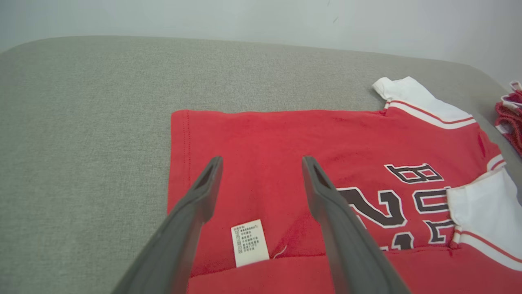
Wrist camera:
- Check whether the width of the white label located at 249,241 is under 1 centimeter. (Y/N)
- N.
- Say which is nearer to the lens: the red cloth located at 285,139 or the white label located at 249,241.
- The white label.
